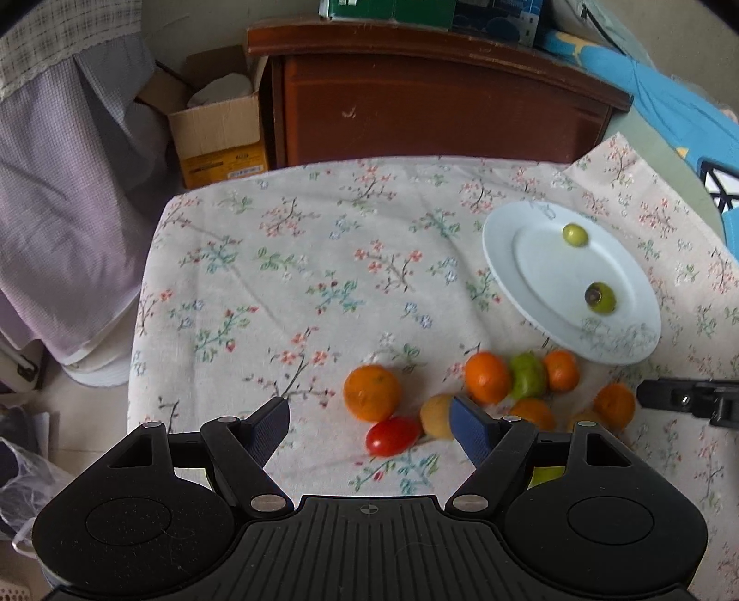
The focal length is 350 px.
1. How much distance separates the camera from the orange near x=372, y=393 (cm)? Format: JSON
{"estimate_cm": 18.0}
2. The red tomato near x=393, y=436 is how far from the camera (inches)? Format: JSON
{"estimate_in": 6.9}
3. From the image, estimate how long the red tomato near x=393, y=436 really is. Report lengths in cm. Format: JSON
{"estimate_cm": 3.3}
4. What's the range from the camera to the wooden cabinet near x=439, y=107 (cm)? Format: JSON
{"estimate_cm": 31.1}
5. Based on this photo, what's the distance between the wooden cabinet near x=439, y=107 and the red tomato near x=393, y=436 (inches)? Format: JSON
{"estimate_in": 12.7}
